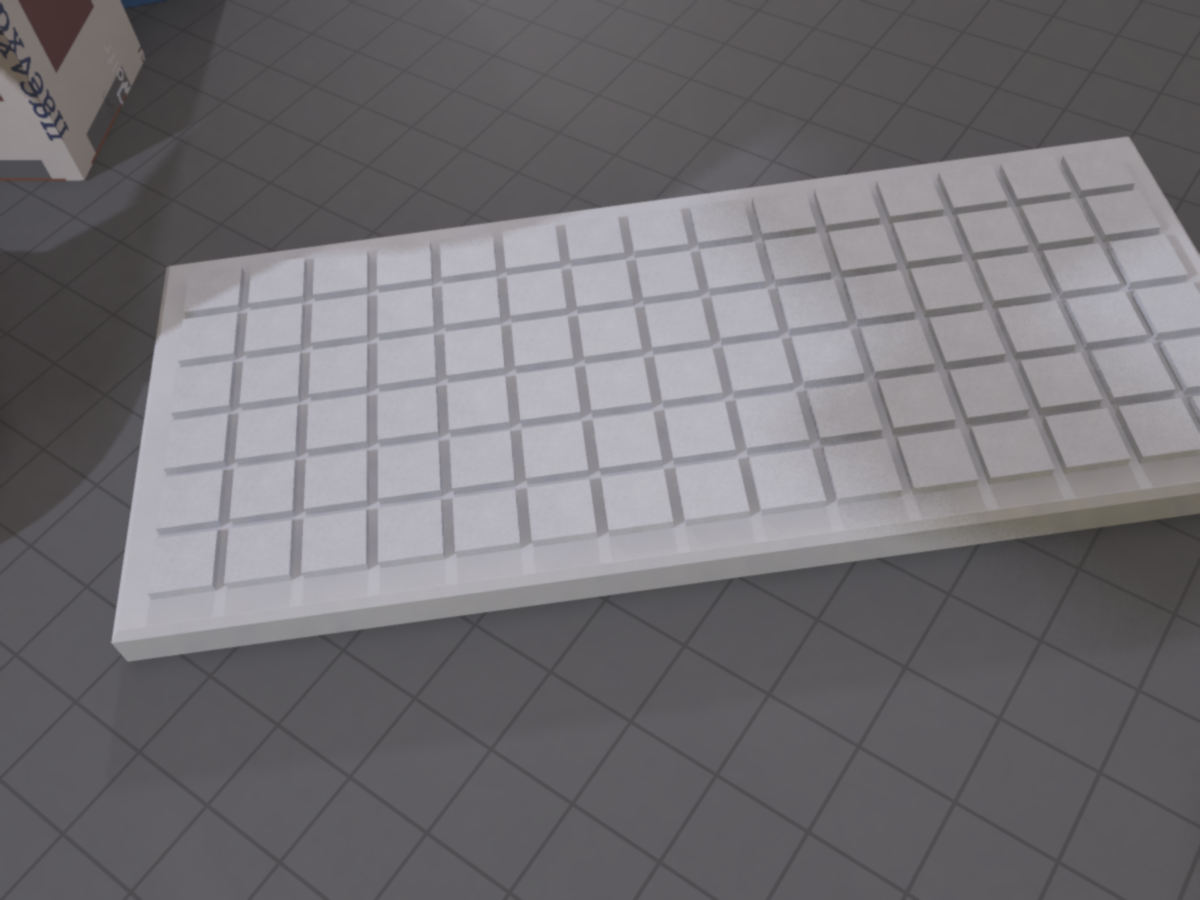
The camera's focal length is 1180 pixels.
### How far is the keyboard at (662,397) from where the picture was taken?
31.4 centimetres

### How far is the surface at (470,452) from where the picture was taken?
30.8 centimetres

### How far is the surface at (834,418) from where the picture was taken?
30.6 centimetres

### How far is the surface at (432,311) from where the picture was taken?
33.9 centimetres

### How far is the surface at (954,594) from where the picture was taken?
29.2 centimetres

